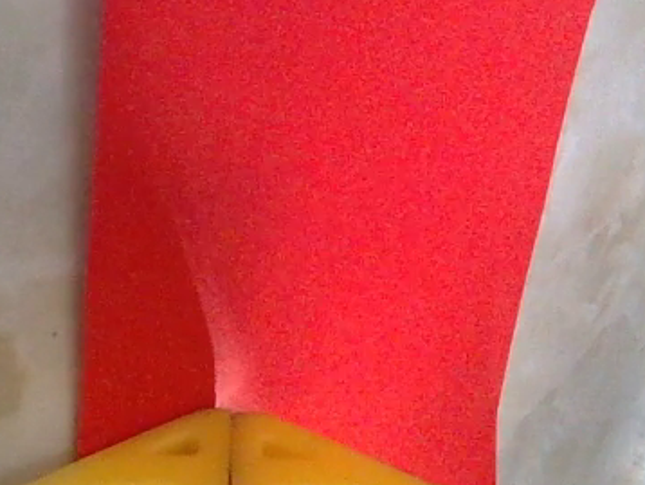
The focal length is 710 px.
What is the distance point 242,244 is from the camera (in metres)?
0.085

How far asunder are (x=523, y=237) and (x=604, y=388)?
0.088 m

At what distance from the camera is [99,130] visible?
6.6 cm

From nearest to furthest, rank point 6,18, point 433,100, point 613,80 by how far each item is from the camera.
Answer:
point 6,18 → point 433,100 → point 613,80

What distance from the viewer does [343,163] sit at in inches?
3.68

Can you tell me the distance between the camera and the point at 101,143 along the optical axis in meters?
0.067

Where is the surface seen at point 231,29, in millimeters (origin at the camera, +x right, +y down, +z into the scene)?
(-10, -22, 73)

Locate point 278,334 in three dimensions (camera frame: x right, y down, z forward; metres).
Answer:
(-0.006, 0.012, 0.095)

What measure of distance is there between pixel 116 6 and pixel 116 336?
0.035 meters

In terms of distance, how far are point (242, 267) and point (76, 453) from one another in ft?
0.093

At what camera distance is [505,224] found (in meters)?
0.132

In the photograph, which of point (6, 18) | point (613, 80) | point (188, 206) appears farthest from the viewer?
point (613, 80)

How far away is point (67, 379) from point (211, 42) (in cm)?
3.9

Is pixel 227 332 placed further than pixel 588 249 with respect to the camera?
No

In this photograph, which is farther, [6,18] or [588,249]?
[588,249]

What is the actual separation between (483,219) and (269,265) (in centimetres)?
5.0

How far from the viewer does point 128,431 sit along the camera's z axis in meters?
0.082

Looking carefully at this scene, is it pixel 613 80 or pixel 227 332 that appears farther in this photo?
pixel 613 80

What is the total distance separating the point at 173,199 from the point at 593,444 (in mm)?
180

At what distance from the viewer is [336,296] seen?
102 mm

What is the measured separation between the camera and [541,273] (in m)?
0.153

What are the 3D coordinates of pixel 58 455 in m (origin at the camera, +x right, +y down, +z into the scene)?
(-0.029, 0.023, 0.076)

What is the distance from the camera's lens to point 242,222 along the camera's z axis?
0.275 feet
